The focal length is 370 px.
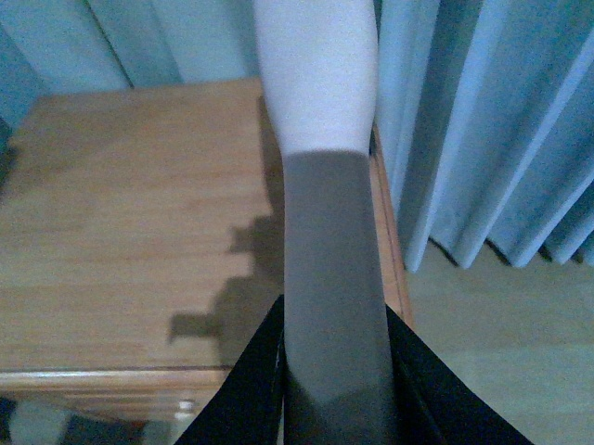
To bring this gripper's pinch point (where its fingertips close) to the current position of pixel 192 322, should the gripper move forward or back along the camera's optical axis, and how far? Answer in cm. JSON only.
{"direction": "forward", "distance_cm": 22.4}

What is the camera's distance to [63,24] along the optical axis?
46.9 centimetres

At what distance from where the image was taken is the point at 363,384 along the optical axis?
7.4 cm

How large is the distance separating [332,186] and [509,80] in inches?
20.58

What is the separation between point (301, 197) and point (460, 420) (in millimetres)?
58

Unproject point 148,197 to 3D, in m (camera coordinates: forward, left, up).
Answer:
(0.418, 0.169, 0.032)

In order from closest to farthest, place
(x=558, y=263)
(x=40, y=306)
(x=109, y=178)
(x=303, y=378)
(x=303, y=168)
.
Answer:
1. (x=303, y=378)
2. (x=303, y=168)
3. (x=40, y=306)
4. (x=109, y=178)
5. (x=558, y=263)

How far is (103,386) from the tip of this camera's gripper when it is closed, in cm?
28.4

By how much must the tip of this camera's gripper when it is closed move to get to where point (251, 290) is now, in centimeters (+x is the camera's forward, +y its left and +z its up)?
(23.9, 5.0, -3.6)

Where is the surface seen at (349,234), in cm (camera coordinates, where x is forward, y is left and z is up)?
(8.7, -1.2, -0.2)

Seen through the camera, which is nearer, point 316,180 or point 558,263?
point 316,180

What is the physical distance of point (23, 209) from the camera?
423 millimetres

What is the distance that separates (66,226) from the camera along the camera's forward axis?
15.95 inches

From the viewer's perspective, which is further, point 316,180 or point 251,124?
point 251,124

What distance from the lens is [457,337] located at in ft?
2.399

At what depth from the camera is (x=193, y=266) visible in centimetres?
36.1

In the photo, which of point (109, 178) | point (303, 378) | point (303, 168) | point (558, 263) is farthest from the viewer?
point (558, 263)

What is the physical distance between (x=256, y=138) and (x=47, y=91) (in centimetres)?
34.4

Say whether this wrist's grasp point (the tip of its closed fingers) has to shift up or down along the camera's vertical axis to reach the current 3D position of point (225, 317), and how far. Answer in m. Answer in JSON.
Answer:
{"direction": "down", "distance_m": 0.058}

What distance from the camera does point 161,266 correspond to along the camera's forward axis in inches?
14.38

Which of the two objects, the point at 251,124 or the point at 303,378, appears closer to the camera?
the point at 303,378

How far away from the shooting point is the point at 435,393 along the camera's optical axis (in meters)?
0.066

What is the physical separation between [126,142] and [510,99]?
527 mm

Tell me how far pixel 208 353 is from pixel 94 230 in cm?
20.3

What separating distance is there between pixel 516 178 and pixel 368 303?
601 mm

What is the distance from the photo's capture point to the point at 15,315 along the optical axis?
0.340 metres

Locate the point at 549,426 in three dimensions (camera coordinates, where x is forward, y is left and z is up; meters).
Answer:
(0.623, -0.430, -0.342)
